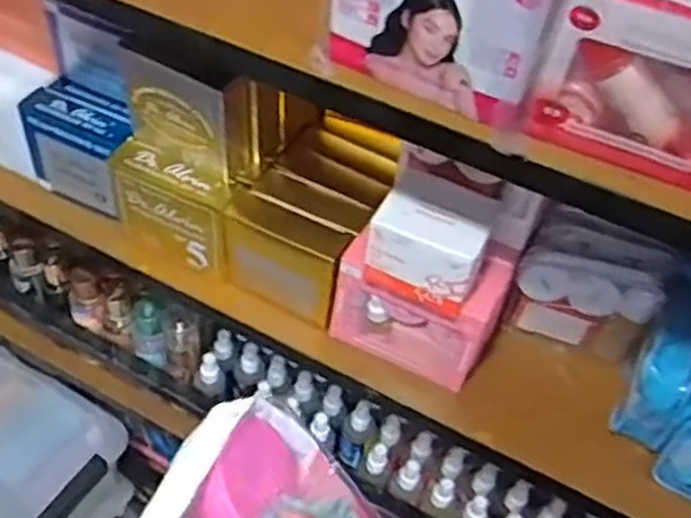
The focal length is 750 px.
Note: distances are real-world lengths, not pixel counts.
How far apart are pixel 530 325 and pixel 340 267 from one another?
9.20 inches

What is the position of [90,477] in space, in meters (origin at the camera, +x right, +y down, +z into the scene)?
(-0.379, 0.323, 1.114)

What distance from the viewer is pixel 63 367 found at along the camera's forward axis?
1.121m

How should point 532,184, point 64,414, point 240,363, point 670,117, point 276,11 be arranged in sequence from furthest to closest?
point 64,414 > point 240,363 > point 276,11 > point 532,184 > point 670,117

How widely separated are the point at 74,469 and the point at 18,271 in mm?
334

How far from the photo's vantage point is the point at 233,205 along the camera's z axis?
0.785 meters

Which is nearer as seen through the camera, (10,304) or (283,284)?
(283,284)

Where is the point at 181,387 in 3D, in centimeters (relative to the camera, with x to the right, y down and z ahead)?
(-22.1, 17.2, 100.5)

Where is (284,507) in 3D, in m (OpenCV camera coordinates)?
(-0.027, 0.109, 0.333)

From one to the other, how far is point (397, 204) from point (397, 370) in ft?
0.618

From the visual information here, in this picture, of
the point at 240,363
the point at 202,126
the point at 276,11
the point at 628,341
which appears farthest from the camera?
the point at 240,363

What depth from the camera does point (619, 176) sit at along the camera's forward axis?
47.2cm

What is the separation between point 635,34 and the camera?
40.9 centimetres

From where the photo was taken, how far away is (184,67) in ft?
2.136

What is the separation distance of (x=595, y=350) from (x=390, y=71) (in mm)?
432

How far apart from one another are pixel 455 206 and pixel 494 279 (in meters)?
0.076

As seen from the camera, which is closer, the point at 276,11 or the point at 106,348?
the point at 276,11

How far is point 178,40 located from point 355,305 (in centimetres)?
29.5

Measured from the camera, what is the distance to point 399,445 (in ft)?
3.104

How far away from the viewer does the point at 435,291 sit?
645mm

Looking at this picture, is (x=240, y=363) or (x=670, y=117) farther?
(x=240, y=363)

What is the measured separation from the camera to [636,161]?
46.7 centimetres

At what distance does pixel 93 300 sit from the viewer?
100.6 centimetres
